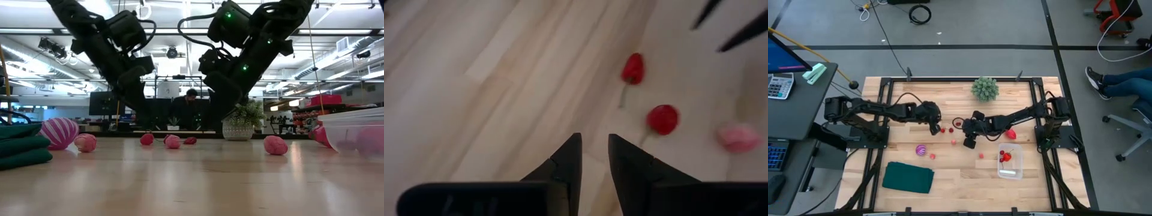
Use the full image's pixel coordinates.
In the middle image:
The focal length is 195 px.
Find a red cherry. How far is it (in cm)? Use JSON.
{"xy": [663, 119], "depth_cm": 16.2}
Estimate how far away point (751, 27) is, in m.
0.143
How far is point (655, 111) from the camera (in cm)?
16.5
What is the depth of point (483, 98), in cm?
18.2
